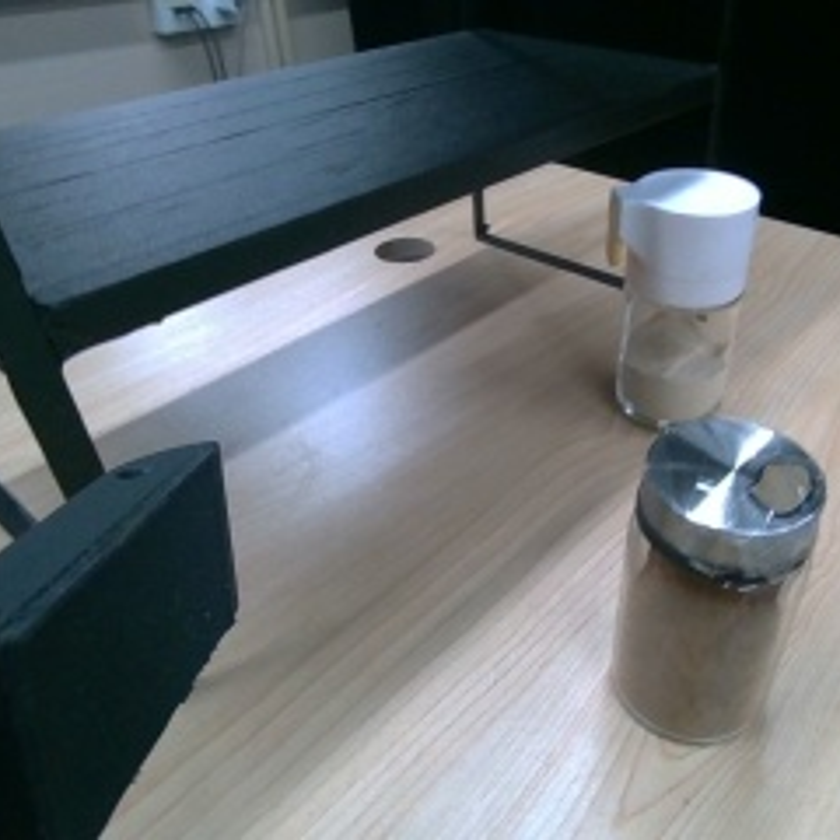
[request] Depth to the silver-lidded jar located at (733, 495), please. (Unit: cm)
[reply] Around 26.4cm.
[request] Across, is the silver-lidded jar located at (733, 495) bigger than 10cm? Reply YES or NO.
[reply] NO
